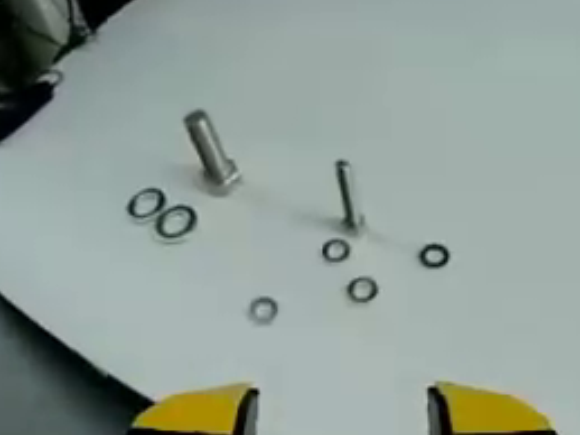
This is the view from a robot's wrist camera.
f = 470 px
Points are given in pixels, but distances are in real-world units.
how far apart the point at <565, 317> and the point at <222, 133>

About 30.8 centimeters.

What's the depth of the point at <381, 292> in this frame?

About 28.1 centimeters.

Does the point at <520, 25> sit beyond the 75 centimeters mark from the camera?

No.

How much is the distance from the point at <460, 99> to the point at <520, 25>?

About 15.3 centimeters.

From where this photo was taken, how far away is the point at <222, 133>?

About 41.2 centimeters.

